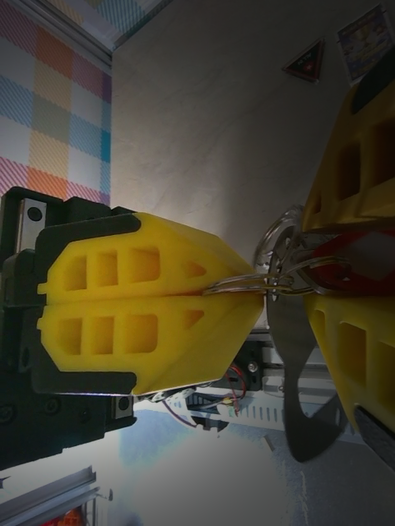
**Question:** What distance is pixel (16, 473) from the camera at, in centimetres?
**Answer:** 56.3

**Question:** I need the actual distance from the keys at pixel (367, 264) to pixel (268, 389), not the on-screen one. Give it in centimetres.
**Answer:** 39.9

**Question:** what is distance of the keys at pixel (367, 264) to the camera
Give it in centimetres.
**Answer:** 9.4

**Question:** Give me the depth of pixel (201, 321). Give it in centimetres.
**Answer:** 8.0

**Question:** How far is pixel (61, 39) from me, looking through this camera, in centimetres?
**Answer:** 76.8

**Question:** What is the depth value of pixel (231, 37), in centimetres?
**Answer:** 57.5

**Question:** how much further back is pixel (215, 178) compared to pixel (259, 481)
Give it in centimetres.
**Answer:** 11.5

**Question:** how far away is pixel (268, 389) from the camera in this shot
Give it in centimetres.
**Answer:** 45.1

